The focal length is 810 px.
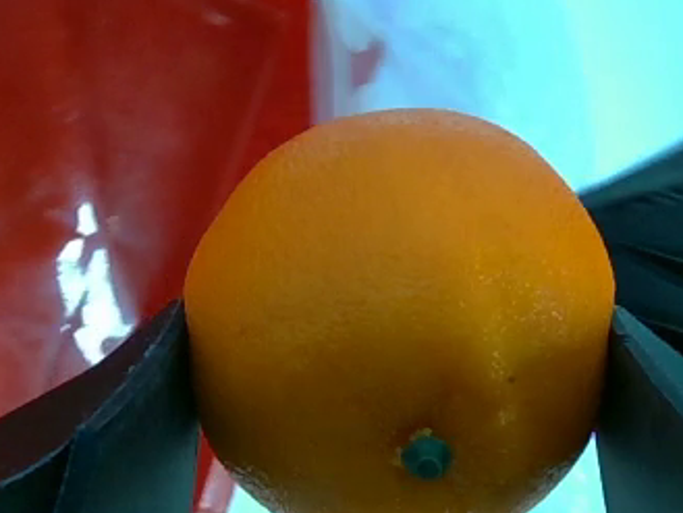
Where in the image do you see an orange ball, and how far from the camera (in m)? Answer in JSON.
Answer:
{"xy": [401, 333], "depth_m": 0.111}

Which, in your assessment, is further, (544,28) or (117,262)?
(544,28)

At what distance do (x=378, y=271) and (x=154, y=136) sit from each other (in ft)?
0.913

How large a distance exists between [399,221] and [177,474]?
0.153 feet

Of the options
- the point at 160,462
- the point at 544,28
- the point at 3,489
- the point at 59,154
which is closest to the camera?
the point at 3,489

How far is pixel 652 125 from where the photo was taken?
20.34 inches

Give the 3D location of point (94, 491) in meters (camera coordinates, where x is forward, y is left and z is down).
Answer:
(0.086, 0.025, 0.024)

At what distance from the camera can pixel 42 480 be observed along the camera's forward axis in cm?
7.5

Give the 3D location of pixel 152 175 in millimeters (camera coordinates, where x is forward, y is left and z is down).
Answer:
(371, 84, -37)

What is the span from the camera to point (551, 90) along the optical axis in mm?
475

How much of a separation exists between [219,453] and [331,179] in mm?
46

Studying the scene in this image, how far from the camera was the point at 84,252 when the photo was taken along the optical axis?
0.360 meters

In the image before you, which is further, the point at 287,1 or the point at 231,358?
the point at 287,1

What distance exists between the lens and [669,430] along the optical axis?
9.5 centimetres

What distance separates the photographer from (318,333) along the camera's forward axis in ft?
0.368

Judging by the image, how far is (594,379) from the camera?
0.398 ft

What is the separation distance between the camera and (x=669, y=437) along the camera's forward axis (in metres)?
0.095
